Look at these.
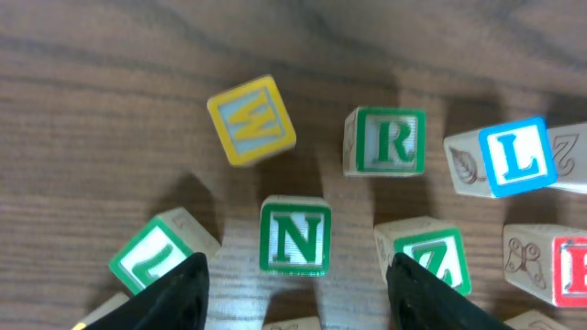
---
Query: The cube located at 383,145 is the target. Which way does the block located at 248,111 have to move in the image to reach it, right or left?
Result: right
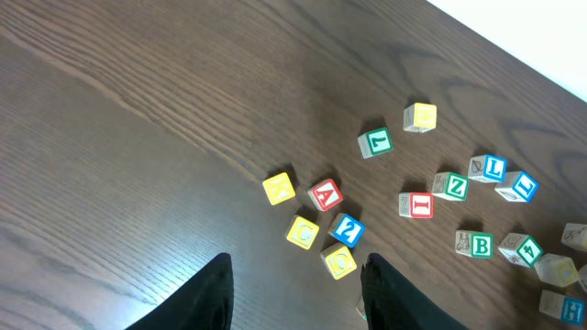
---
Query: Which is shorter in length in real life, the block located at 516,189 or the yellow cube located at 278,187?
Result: the yellow cube
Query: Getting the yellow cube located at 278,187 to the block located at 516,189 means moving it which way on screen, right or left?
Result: right
